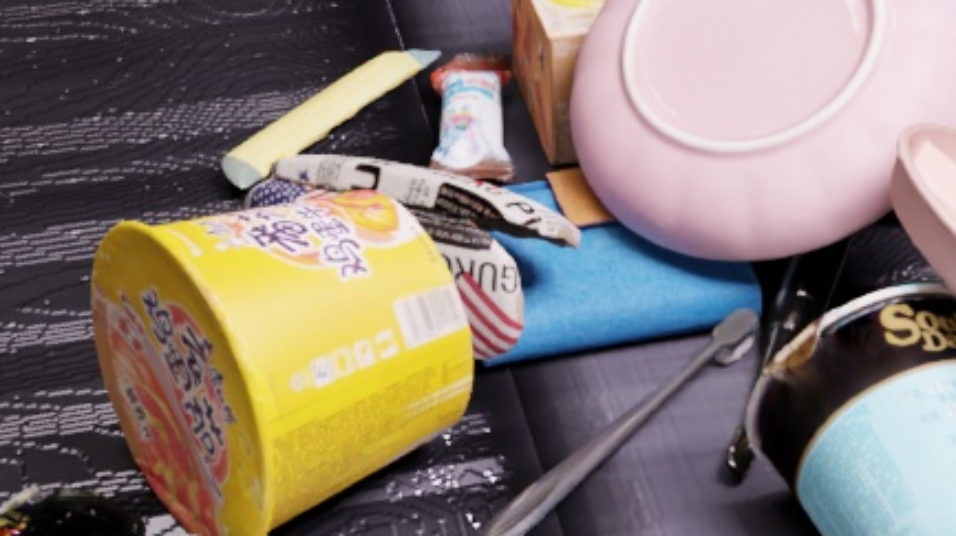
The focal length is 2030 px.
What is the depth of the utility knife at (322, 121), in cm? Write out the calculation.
Edges: (230, 184), (425, 49)
Physical size parallel to the image plane ≈ 12.3 cm
Size in the image = √((425 - 230)² + (184 - 49)²) = 237 px
Depth = focal length · physical size / size in the image = 2030 · 12.3 / 237 = 105.4 cm
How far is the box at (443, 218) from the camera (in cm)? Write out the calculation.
Edges: (270, 173), (520, 341)
Physical size parallel to the image plane ≈ 13.5 cm
Size in the image = √((520 - 270)² + (341 - 173)²) = 301 px
Depth = focal length · physical size / size in the image = 2030 · 13.5 / 301 = 91.0 cm
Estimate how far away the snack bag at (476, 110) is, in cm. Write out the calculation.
Edges: (471, 53), (473, 178)
Physical size parallel to the image plane ≈ 6.4 cm
Size in the image = √((473 - 471)² + (178 - 53)²) = 125 px
Depth = focal length · physical size / size in the image = 2030 · 6.4 / 125 = 103.9 cm
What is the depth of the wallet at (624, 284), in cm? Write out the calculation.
Edges: (488, 362), (761, 289)
Physical size parallel to the image plane ≈ 13.1 cm
Size in the image = √((761 - 488)² + (362 - 289)²) = 283 px
Depth = focal length · physical size / size in the image = 2030 · 13.1 / 283 = 94.0 cm
